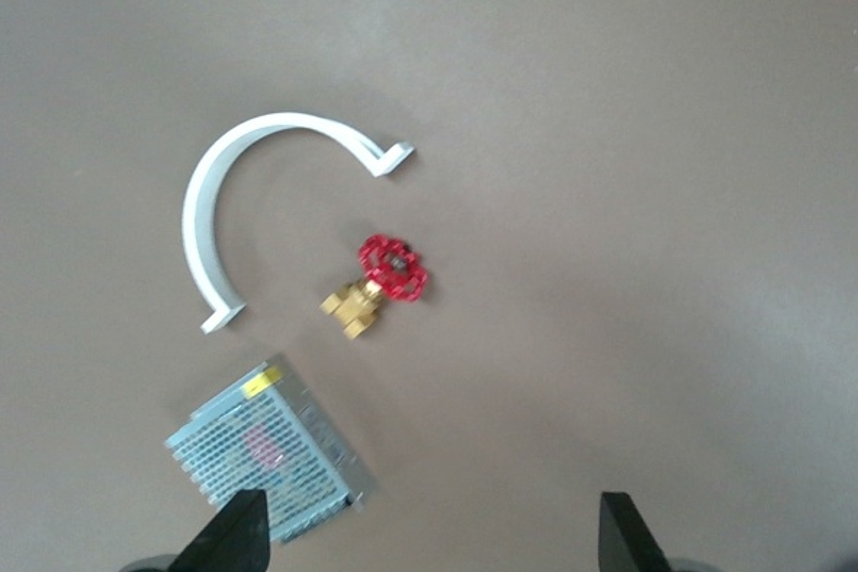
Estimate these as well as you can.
Counting only the direction the gripper points, the white curved clip at 203,201 is ahead of the jaw tips by 24 cm.
To reach the white curved clip at 203,201, the hand has to go left.
Distance from the fingertips to the red-handled brass valve at 381,285: 22 cm.
In my own camera frame, to point at the white curved clip at 203,201 I have to go up.
